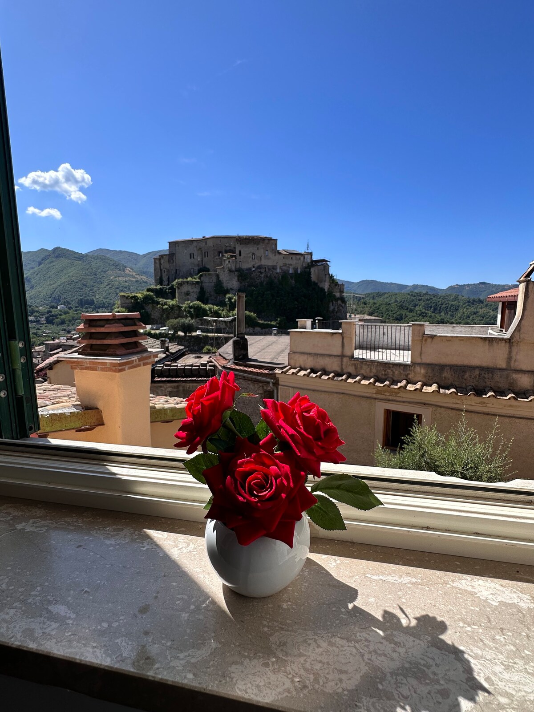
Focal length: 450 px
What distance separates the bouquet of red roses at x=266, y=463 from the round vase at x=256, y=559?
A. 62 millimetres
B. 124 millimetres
B
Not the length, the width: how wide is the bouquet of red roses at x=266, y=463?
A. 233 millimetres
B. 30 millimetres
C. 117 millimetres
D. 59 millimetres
A
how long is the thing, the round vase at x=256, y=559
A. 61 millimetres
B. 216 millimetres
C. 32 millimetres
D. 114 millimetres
D
